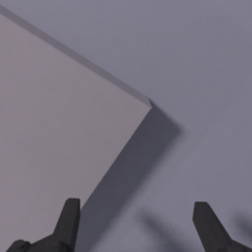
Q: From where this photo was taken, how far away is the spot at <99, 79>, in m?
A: ~0.16m
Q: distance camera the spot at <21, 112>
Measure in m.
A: ~0.17m
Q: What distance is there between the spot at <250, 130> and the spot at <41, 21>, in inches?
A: ~6in
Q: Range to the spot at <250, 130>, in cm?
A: ~21cm
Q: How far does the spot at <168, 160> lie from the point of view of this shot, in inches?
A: ~8in
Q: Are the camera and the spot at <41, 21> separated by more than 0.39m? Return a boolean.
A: false
